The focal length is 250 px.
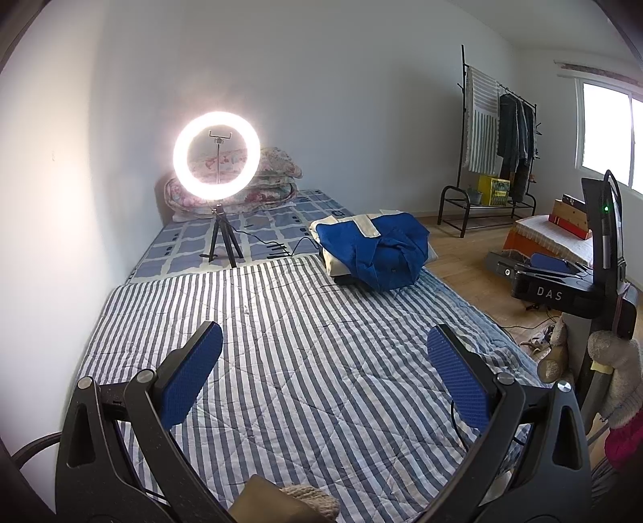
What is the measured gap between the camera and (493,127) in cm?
169.5

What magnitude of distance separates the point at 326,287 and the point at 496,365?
0.478 m

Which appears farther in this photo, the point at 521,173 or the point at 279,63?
the point at 521,173

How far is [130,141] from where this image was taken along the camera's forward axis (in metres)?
0.761

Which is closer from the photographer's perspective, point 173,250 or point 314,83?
point 173,250

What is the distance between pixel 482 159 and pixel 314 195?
5.222 feet

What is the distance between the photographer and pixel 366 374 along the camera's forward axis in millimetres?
412

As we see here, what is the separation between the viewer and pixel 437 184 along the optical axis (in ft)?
6.948

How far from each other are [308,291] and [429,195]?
192.3 cm

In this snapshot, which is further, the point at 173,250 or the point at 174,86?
the point at 174,86

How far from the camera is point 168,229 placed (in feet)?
3.729

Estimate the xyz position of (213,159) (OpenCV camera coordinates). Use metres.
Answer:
(-0.585, -0.509, 1.184)

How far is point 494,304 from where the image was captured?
107.9cm

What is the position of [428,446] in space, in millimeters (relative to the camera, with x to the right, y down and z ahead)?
(160, 292, 267)

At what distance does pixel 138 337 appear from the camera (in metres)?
0.454

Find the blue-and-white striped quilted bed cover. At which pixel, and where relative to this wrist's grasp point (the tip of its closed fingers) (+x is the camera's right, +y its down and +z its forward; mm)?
[306, 362], offset (-31, 173, 315)

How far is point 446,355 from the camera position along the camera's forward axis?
9.3 centimetres

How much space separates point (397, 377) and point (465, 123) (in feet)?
7.059

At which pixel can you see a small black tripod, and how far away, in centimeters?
(219,213), 74.2 centimeters
